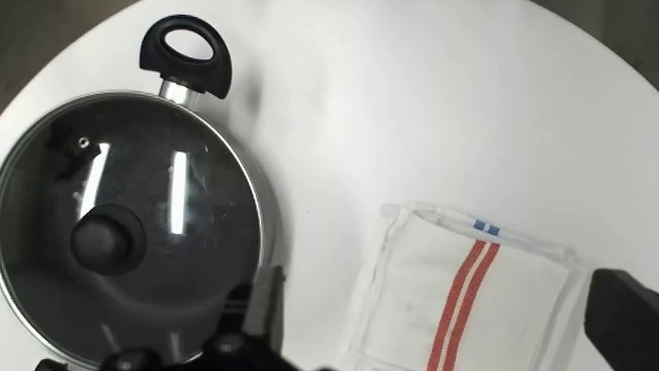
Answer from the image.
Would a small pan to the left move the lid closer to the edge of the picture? no
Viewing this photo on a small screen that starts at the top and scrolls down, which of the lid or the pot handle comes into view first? the pot handle
